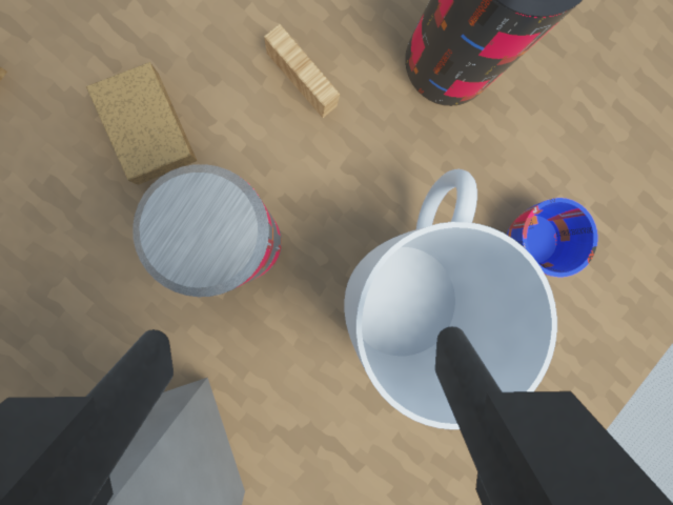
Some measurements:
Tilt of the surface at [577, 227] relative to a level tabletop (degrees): 81 deg
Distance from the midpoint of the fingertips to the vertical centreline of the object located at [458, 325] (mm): 72 mm
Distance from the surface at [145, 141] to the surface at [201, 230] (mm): 147 mm
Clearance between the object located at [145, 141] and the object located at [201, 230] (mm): 40 mm
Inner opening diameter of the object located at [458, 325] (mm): 91 mm
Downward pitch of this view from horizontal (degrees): 85 deg
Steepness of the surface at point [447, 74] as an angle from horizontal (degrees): 90 deg
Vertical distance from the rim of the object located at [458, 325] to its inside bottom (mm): 105 mm
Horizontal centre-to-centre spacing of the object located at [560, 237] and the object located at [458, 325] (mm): 109 mm
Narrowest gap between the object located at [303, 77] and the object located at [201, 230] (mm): 79 mm
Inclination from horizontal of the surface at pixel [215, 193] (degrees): 0 deg
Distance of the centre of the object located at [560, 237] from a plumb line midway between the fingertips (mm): 177 mm
